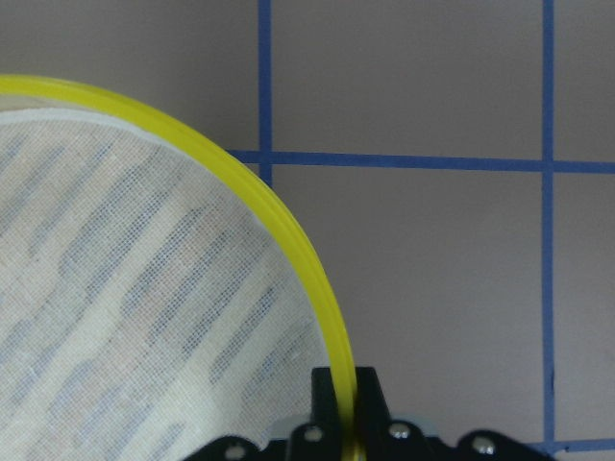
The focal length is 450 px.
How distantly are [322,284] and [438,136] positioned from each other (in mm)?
260

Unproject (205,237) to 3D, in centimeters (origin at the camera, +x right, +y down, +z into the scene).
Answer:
(-3.8, 0.3, 16.4)

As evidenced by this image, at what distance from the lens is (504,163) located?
1.199 ft

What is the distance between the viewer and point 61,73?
1.083 ft

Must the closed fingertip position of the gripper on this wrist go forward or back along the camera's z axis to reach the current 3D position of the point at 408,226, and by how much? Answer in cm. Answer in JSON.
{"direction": "forward", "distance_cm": 19.7}

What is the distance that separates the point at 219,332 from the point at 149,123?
79 mm

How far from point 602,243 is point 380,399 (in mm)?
334

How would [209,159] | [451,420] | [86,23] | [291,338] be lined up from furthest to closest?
[451,420] → [86,23] → [291,338] → [209,159]

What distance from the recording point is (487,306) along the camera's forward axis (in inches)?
14.32

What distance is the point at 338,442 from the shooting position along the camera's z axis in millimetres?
110

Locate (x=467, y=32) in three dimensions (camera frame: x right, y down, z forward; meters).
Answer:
(0.128, -0.161, 0.362)

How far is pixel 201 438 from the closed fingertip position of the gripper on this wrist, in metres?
0.06

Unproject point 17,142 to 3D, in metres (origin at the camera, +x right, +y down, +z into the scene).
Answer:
(-0.105, -0.032, 0.160)

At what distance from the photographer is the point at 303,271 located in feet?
0.45

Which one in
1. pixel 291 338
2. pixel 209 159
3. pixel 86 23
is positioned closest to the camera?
pixel 209 159

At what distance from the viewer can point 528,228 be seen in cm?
36.8

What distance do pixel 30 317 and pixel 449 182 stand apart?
300 millimetres

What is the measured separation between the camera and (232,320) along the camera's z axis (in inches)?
6.53

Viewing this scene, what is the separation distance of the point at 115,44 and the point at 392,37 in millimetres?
213

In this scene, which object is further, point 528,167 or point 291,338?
point 528,167

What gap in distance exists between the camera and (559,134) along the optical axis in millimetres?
371

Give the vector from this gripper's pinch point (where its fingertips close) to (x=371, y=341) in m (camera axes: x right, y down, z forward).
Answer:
(0.037, 0.030, 0.193)

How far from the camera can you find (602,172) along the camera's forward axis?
375mm

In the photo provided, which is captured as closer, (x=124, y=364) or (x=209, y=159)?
(x=209, y=159)

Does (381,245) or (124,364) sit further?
(381,245)

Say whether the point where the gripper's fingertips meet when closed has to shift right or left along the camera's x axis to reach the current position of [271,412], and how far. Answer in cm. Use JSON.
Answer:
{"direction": "left", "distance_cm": 2.6}

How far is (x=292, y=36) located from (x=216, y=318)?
10.20 inches
